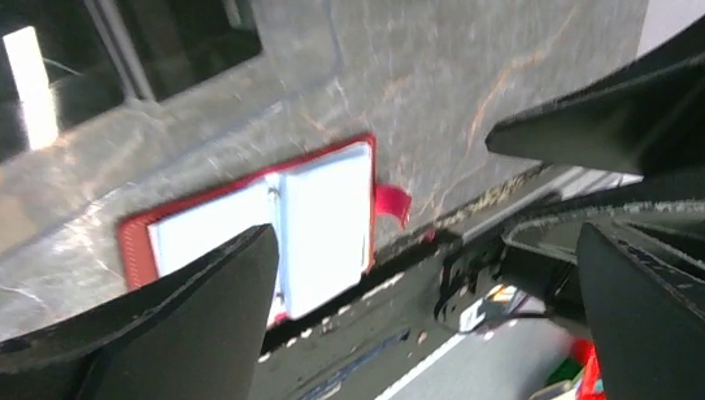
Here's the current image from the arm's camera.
Prompt: I need the actual distance from the surface at (222, 314) to the surface at (429, 198), not the on-screen one.
Response: 334 millimetres.

Prompt: How far away does the surface at (679, 79) sit from the point where this was shot?
Response: 183 millimetres.

Prompt: Where along the depth axis is the surface at (396, 326), counting from the camera?
Response: 468 millimetres.

Prompt: Please report the distance between the lens and the surface at (429, 198).
Response: 434 millimetres.

Prompt: Camera distance of the surface at (222, 314)?
Response: 111 millimetres.

Prompt: Could you check which is nearer to the camera, the surface at (587, 113) or the surface at (491, 105)?
Response: The surface at (587, 113).

